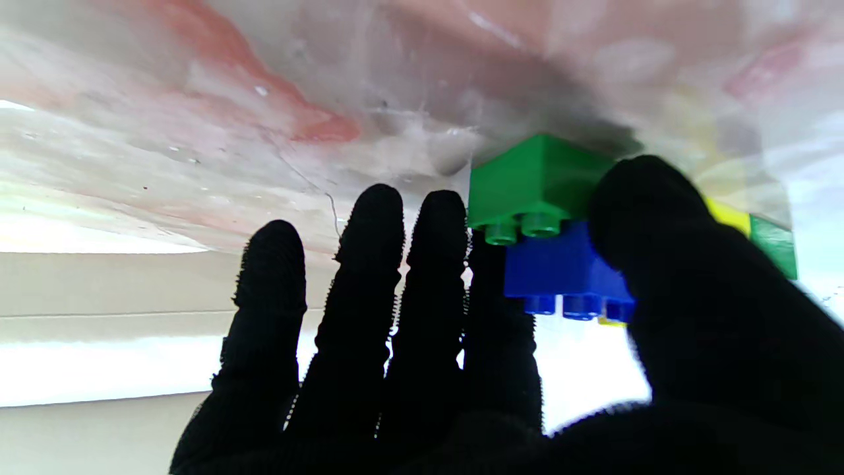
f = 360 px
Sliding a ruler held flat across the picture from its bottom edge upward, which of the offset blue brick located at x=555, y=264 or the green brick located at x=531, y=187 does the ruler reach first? The offset blue brick.
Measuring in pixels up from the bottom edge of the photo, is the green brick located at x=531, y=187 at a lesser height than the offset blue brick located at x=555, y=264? No.
